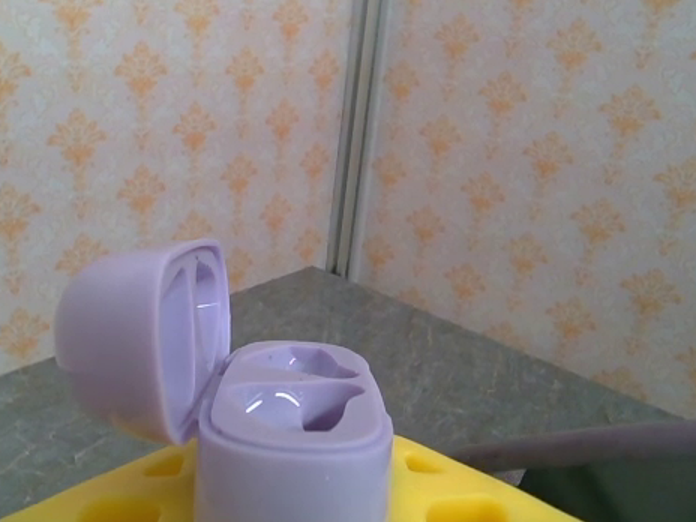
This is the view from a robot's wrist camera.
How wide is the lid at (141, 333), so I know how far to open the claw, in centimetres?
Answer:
2.1
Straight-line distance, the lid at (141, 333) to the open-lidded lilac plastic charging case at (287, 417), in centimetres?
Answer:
1.9
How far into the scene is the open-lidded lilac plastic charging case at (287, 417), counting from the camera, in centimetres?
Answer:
6.7
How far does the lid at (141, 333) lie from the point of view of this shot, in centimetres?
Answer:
6.2
